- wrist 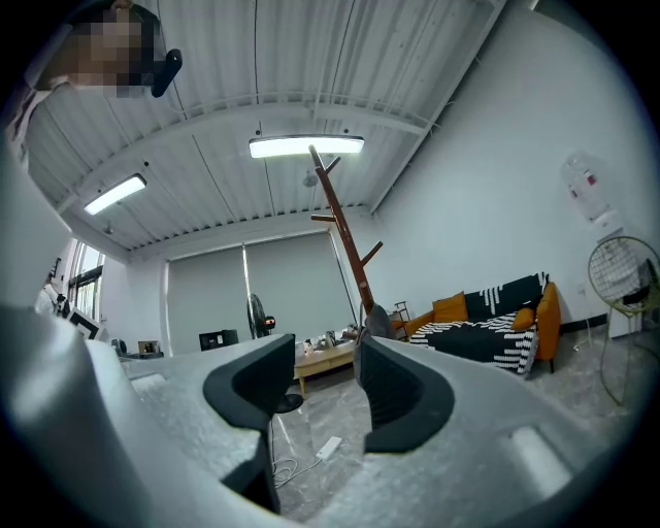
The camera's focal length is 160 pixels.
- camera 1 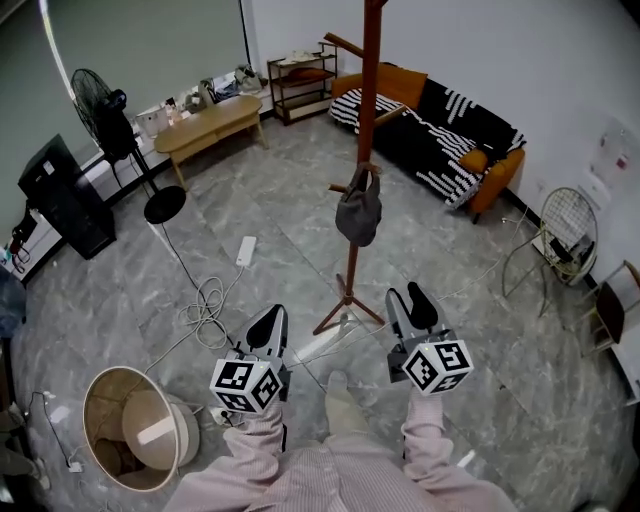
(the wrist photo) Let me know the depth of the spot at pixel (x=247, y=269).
about 8.5 feet
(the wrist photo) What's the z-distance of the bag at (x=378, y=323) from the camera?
about 1.1 feet
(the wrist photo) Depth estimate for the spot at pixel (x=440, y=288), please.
about 6.3 feet
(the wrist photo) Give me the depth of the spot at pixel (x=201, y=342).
about 4.9 feet
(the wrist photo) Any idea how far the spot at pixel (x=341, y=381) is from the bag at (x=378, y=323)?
about 7.0 feet
